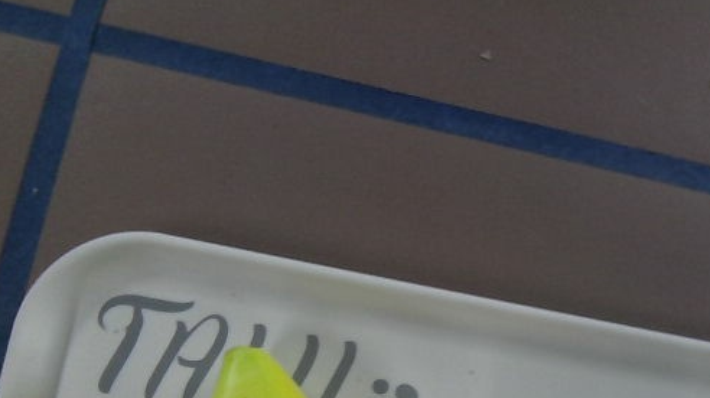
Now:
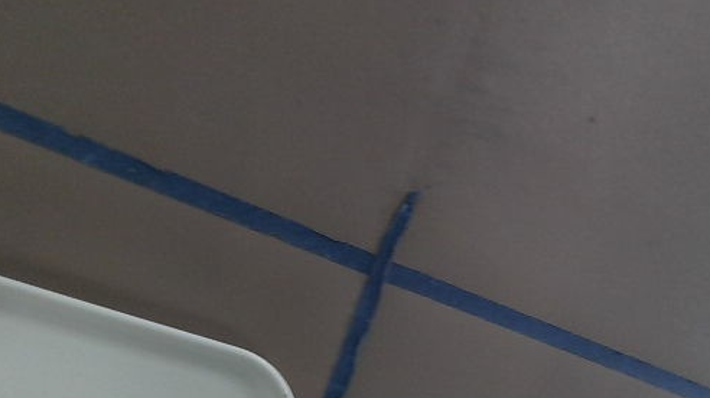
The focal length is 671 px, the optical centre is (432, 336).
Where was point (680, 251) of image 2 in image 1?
out of view
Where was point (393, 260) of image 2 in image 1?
out of view
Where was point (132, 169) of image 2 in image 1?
out of view
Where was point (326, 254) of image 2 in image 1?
out of view
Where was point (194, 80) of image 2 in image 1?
out of view
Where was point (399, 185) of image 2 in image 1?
out of view
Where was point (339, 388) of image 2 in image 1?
out of view
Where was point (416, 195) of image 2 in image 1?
out of view
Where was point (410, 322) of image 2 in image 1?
out of view
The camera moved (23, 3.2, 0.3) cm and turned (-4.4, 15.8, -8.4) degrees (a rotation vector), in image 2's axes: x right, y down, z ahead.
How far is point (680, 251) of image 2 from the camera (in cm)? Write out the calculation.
In image 1: out of view, so can't triangulate
Estimated depth ≈ 36.3 cm
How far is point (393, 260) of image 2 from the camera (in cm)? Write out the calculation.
In image 1: out of view, so can't triangulate
Estimated depth ≈ 30.6 cm
